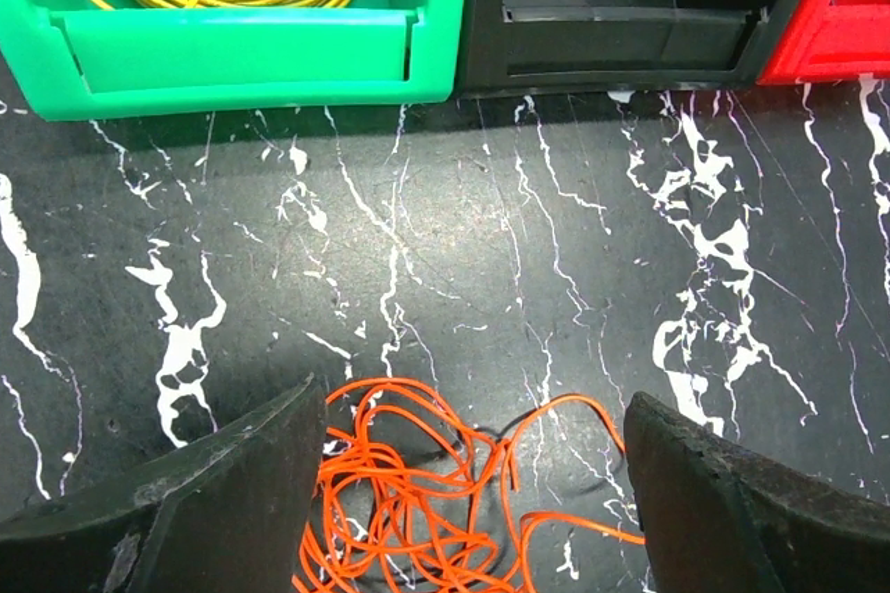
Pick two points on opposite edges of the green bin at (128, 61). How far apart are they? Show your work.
True span ~ 11.9 cm
Edges: (3, 54), (456, 54)
Apparent span = 456 - 3 = 453 px
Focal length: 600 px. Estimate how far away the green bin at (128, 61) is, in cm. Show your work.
Distance from the camera = focal length * true span / apparent span = 600 * 11.9 / 453 = 15.8 cm
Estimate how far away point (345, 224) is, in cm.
21.5
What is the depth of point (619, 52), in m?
0.204
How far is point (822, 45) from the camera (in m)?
0.223
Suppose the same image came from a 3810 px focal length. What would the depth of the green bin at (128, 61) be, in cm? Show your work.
Distance from the camera = focal length * true span / apparent span = 3810 * 11.9 / 453 = 100.1 cm
